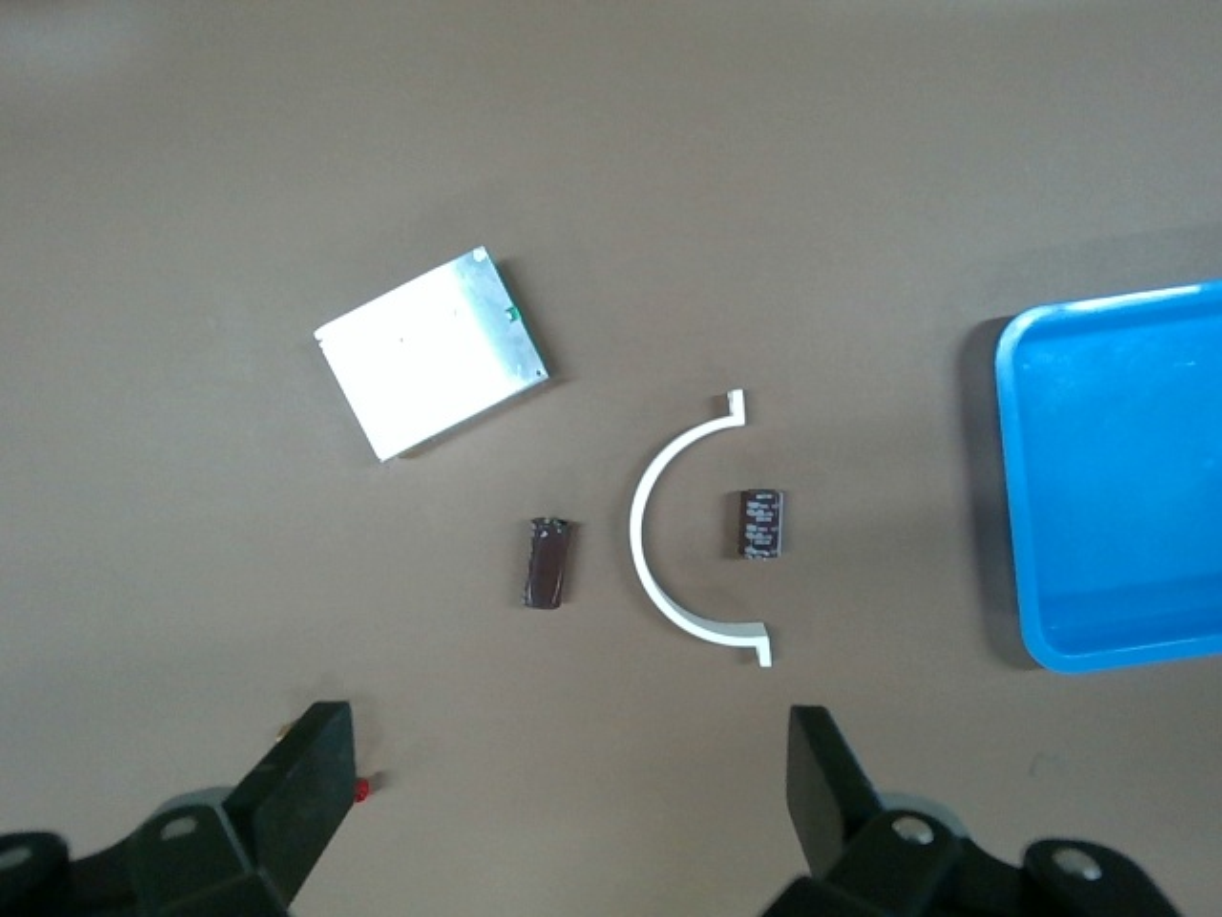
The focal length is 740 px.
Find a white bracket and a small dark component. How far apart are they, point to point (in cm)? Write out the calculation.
White bracket: pixel (732, 635), depth: about 53.4 cm
Small dark component: pixel (548, 533), depth: about 52.5 cm
Offset across the image: about 15.1 cm
Depth offset = 53.4 - 52.5 = 0.9 cm
Straight-line distance = sqrt(offset across the image^2 + depth offset^2) = sqrt(15.1^2 + 0.9^2) = 15.1 cm
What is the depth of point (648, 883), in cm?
57.0
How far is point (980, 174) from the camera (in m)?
0.532
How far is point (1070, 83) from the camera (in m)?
0.528
